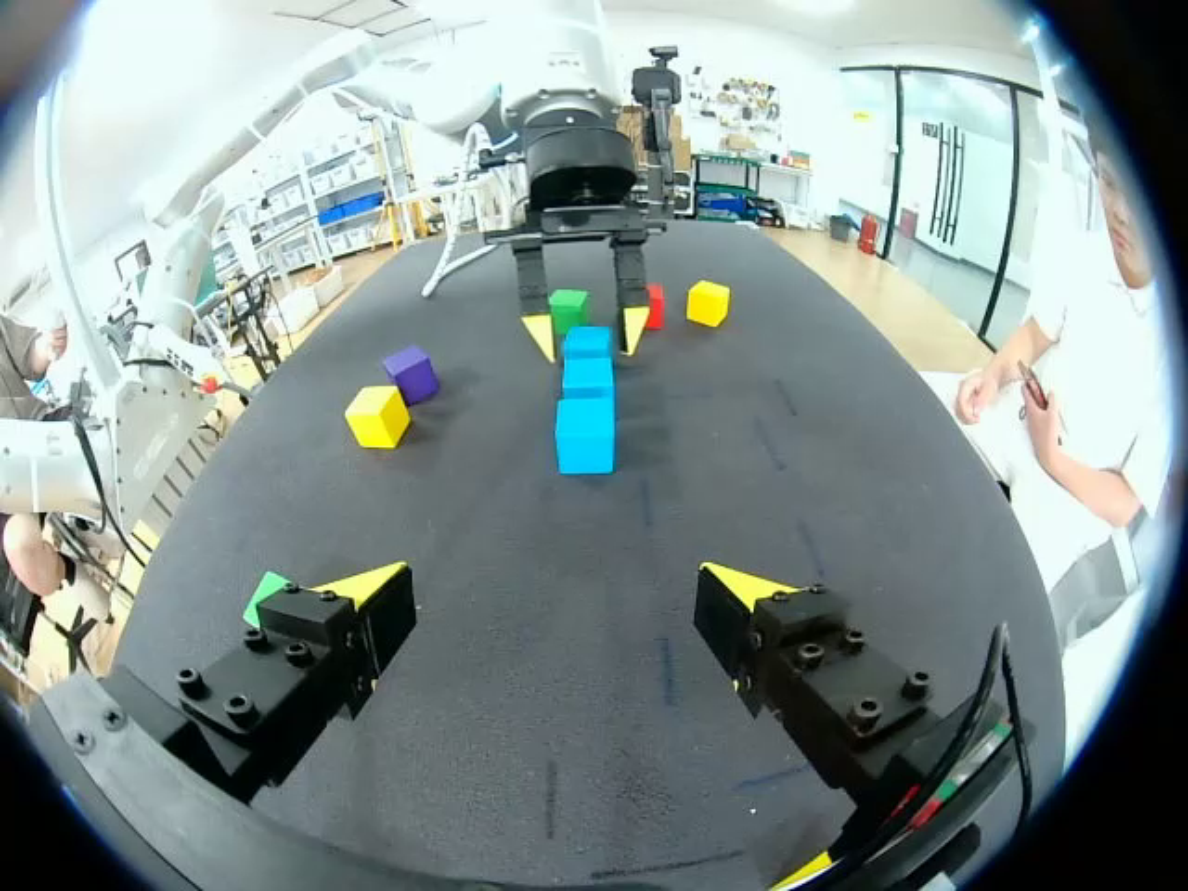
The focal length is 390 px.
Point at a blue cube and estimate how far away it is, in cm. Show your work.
Location: (583, 418)
Edges: (584, 400), (584, 474)
Apparent size = 474 - 400 = 74 px
Physical size ≈ 4.1 cm
Depth = focal length * physical size / apparent size = 390 * 4.1 / 74 = 21.6 cm
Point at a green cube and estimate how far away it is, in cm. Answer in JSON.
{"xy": [567, 305], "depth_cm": 31.5}
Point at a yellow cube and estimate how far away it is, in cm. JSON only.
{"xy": [377, 416], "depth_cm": 22.6}
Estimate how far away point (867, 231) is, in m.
2.940
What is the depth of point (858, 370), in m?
0.273
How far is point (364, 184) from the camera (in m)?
3.330
